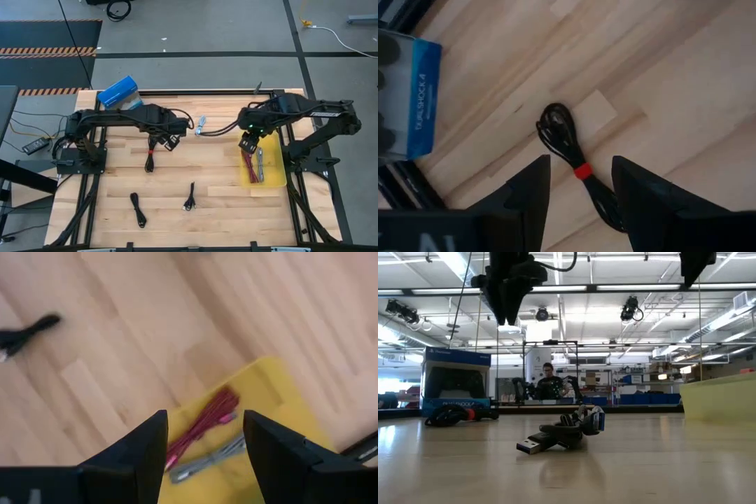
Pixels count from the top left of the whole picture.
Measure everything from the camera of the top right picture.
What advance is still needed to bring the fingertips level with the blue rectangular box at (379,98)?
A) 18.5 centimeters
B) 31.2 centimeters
A
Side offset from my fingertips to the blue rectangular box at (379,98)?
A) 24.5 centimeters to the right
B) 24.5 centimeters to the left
B
